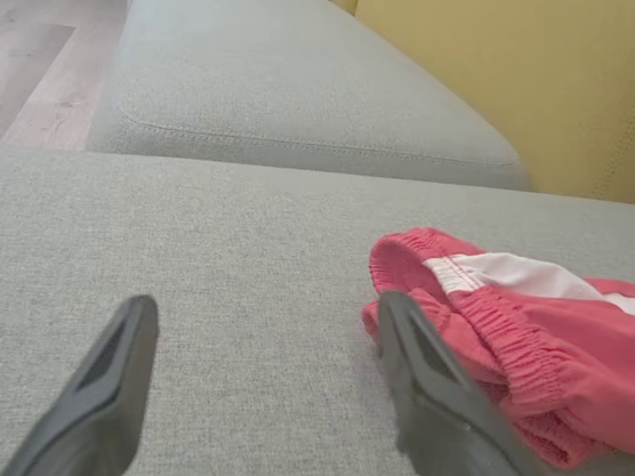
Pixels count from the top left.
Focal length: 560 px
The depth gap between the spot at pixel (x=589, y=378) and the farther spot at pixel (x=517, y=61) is 67cm.
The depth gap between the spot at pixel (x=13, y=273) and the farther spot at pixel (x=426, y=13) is 93cm.
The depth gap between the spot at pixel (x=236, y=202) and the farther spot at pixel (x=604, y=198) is 35cm.
